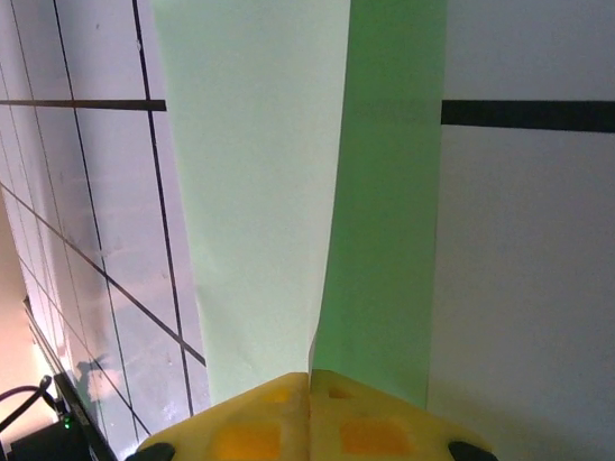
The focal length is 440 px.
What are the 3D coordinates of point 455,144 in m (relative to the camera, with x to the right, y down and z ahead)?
(0.024, -0.014, 0.074)

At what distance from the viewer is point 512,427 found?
0.079 metres

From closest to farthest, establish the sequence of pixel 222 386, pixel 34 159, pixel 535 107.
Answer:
pixel 535 107, pixel 222 386, pixel 34 159

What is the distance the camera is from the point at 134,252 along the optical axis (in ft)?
0.698

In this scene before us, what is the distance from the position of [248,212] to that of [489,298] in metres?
0.071

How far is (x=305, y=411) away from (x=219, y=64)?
0.091 meters

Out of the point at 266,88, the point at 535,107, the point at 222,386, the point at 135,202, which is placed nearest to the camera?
the point at 535,107

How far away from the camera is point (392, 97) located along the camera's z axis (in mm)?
81

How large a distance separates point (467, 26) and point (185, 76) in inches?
3.65

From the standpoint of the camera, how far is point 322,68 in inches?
3.60

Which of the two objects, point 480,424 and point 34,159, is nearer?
point 480,424

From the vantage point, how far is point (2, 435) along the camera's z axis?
0.452 meters

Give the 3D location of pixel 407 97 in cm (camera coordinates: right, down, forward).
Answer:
(1.8, -2.3, 7.8)

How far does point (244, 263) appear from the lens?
13.4 centimetres

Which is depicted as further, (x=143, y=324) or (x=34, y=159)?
(x=34, y=159)

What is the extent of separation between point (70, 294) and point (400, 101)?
1.219ft

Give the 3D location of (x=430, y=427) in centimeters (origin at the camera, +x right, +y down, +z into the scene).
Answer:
(1.9, 3.0, 6.7)

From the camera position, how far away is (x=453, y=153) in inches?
2.93

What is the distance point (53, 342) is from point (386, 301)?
1.810 feet

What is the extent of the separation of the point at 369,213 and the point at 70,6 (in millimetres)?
192

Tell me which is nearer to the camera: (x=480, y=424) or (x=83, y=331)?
(x=480, y=424)

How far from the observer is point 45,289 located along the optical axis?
0.470m

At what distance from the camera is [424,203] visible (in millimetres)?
81
